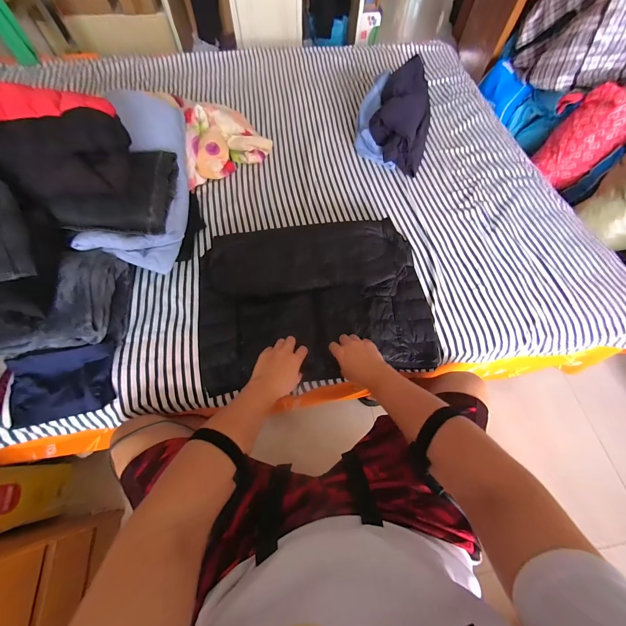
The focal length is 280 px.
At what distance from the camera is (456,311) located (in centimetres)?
70.1

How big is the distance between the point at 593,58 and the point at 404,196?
1342mm

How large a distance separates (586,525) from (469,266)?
42.23 inches

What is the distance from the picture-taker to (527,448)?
1.156m

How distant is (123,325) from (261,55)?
1.536 metres

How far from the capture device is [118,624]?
0.223 metres

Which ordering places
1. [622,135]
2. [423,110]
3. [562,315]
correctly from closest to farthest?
[562,315] < [423,110] < [622,135]

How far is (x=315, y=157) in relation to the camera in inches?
38.12

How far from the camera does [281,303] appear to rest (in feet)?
2.261

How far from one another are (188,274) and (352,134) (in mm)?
782

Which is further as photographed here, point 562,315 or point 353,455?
point 562,315

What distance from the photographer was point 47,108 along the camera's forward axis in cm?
56.2

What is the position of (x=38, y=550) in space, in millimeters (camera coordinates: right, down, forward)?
(-585, 506, 591)

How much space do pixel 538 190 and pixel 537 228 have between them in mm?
179

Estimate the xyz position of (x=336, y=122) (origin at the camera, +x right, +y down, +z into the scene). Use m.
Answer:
(0.090, -0.721, 1.054)

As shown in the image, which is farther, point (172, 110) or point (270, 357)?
point (172, 110)

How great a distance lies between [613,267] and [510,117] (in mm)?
1432

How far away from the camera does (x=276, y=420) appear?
1092 millimetres

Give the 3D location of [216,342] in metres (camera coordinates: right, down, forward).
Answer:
(-0.227, 0.068, 0.651)

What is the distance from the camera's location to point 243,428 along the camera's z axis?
40.2 centimetres

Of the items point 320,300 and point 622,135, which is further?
point 622,135

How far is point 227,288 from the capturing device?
2.292 ft

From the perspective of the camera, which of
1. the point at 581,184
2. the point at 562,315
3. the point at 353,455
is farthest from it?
the point at 581,184
